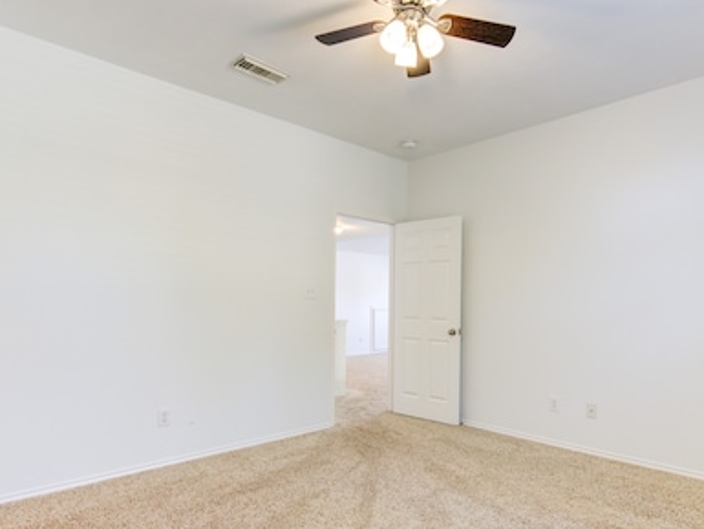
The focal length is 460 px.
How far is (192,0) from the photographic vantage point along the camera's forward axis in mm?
2638

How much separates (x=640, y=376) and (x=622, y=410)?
1.01ft

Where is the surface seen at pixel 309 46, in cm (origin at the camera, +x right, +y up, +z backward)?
(-23, 131, -300)

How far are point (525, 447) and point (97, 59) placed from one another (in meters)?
4.18

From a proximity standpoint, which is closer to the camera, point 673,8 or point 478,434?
point 673,8

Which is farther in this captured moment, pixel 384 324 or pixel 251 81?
pixel 384 324

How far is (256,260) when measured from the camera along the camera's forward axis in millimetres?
3964

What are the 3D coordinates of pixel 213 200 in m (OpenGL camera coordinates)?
(-1.05, 0.47, -3.77)

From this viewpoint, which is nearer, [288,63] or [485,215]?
[288,63]

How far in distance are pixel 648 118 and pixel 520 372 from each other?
7.35 feet

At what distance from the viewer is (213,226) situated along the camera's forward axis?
3748 millimetres

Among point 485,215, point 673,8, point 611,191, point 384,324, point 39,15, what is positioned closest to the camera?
point 673,8

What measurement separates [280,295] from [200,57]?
1845 mm

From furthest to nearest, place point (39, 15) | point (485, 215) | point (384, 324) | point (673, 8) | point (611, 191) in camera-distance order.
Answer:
point (384, 324) > point (485, 215) > point (611, 191) > point (39, 15) > point (673, 8)

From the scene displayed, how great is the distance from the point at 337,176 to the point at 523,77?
1935 millimetres

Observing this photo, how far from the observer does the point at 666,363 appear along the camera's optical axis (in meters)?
3.05

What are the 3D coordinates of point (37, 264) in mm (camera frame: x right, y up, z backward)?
(-1885, -26, -3009)

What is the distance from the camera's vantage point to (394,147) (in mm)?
4697

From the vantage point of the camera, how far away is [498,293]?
4.18m

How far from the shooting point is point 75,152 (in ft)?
10.5

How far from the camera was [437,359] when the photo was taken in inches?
177

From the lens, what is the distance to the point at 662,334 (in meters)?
3.09

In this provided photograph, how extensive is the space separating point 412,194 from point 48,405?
3700 mm
